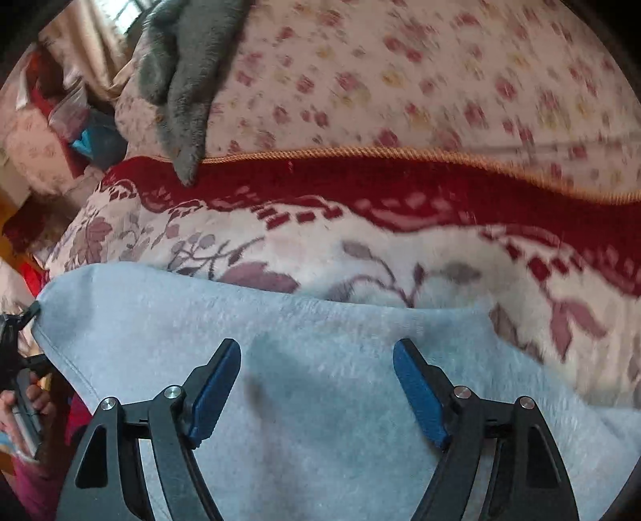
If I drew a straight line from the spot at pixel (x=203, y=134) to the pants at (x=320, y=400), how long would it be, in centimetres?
48 centimetres

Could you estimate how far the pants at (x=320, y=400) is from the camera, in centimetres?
10 centimetres

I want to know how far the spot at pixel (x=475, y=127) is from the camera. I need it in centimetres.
20 centimetres

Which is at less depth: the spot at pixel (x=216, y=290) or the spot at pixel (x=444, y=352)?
The spot at pixel (x=444, y=352)

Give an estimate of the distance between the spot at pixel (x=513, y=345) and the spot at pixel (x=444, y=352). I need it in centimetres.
8 centimetres

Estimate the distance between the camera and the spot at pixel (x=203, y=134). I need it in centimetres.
38 centimetres

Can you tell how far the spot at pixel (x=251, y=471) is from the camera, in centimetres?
9 centimetres

